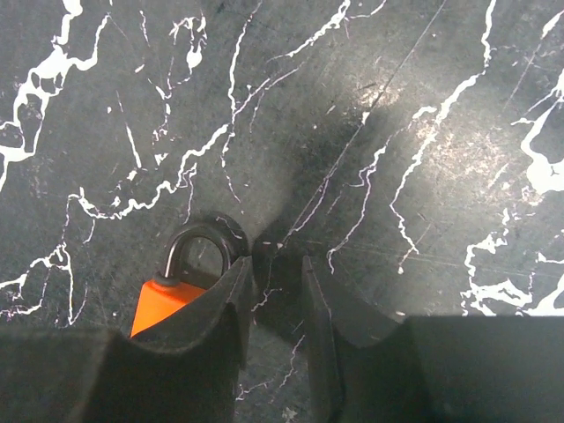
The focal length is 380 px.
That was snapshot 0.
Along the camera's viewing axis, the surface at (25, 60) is 16.3 cm out.
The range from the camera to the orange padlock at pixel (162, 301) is 14.8 cm.
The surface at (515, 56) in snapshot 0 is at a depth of 12.4 cm.
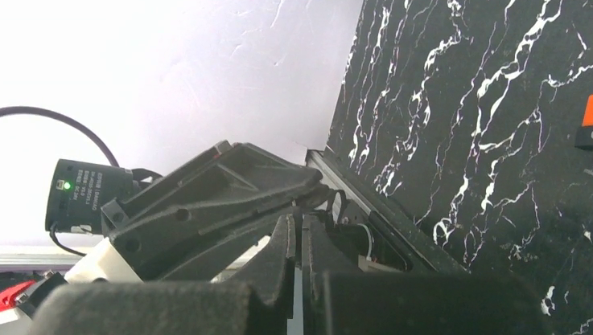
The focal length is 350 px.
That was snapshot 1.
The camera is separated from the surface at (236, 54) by 68.0 cm.
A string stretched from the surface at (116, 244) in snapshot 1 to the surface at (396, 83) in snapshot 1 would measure 44.8 cm.
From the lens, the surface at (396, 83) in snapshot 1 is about 52.5 cm away.
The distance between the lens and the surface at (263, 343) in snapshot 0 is 16.4 cm.
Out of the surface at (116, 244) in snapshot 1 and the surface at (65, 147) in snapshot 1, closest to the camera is the surface at (116, 244) in snapshot 1.
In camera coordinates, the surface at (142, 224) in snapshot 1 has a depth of 19.4 cm.
